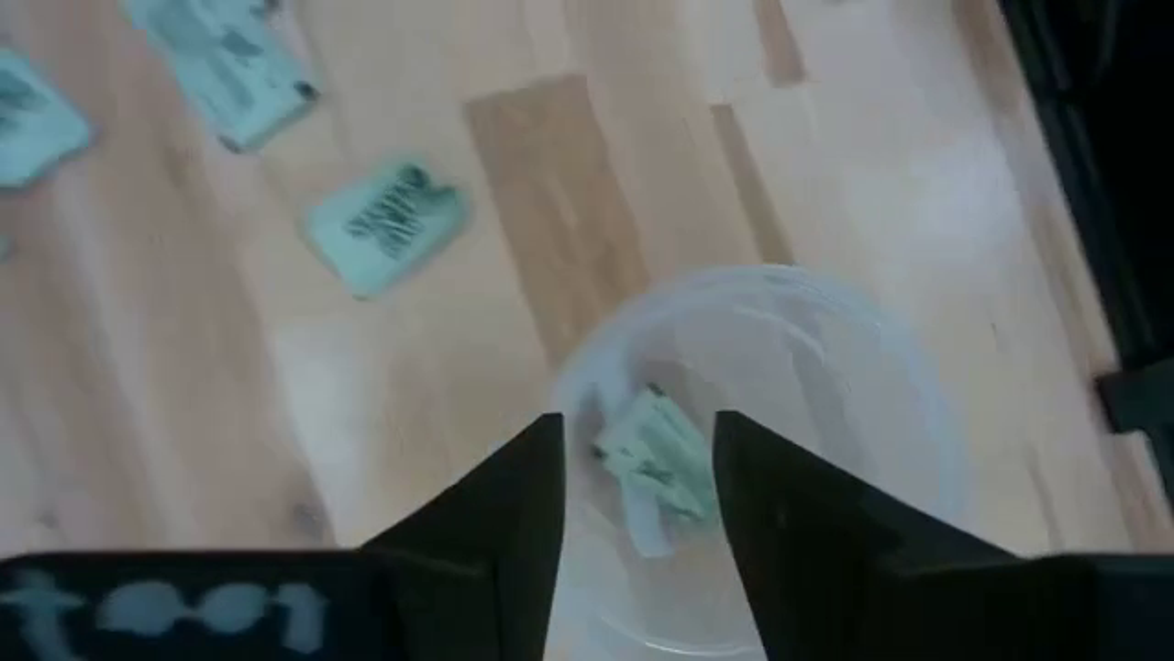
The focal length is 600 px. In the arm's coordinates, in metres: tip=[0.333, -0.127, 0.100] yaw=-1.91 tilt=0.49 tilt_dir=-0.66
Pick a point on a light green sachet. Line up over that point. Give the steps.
Light green sachet: at (386, 221)
Going straight down, the gripper lands at: (571, 423)
Gap right in the image ≈ -0.065 m
Gap up in the image ≈ 0.068 m
Image right, in the arm's axes = (cos(yaw), sin(yaw)) = (cos(-1.91), sin(-1.91)) = (-0.333, -0.943)
Image up, in the arm's axes = (-sin(yaw), cos(yaw)) = (0.943, -0.333)
Move = gap right · image right + gap up · image up = -0.065 · (-0.333, -0.943) + 0.068 · (0.943, -0.333) = (0.086, 0.039) m
New position = tip + move = (0.333, -0.127) + (0.086, 0.039) = (0.419, -0.088) m
Length of the move = √(0.086² + 0.039²) = 0.094 m
Lined up before moving (within 0.02 m)? 0.094 ≥ 0.02, so no
